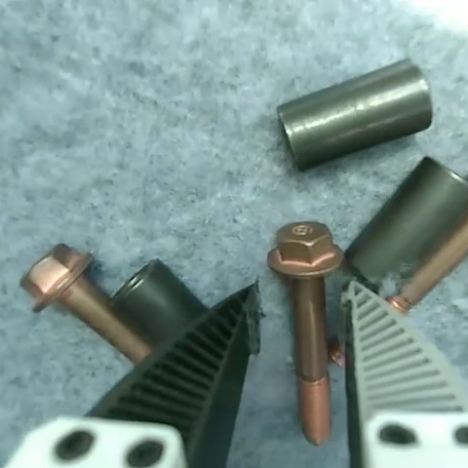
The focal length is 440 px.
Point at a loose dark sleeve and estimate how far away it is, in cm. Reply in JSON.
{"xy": [355, 111], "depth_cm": 10.6}
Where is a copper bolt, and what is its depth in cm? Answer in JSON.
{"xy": [306, 293], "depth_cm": 12.3}
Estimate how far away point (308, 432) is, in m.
0.14
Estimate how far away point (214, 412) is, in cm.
9.2
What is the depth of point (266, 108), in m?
0.12
